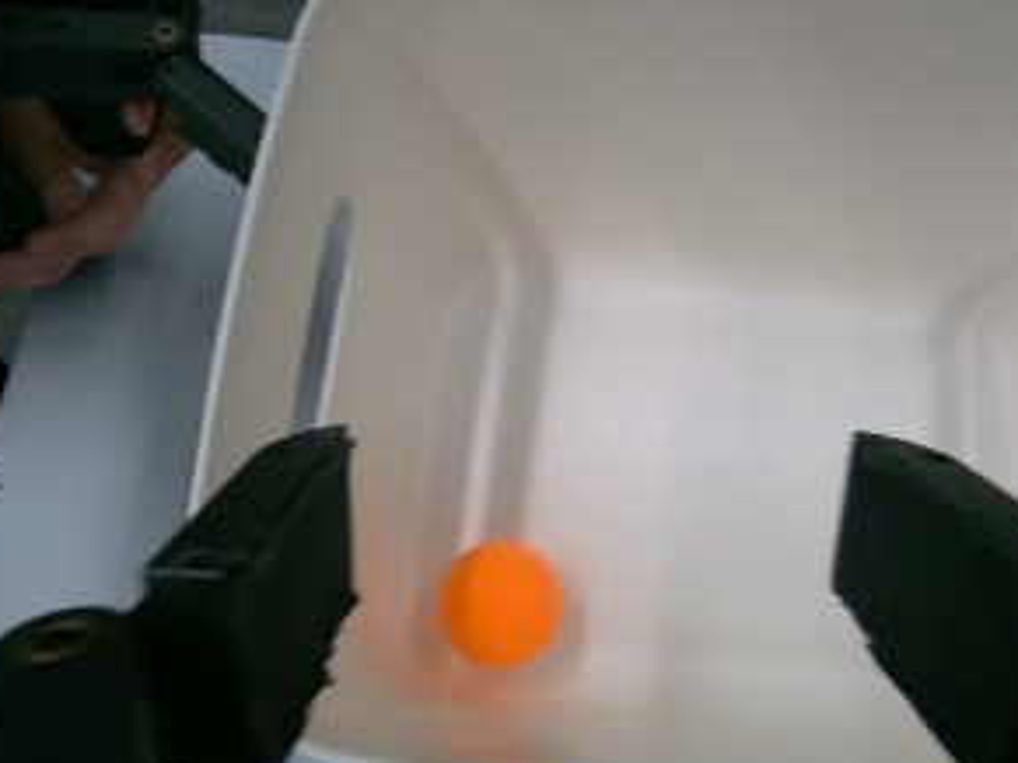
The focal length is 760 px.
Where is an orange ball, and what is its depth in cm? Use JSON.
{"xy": [498, 593], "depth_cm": 24.4}
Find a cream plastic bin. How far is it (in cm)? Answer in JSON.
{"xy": [662, 236], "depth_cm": 28.9}
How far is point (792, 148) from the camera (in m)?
0.241
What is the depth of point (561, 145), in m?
0.247
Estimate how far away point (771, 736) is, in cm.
24.9
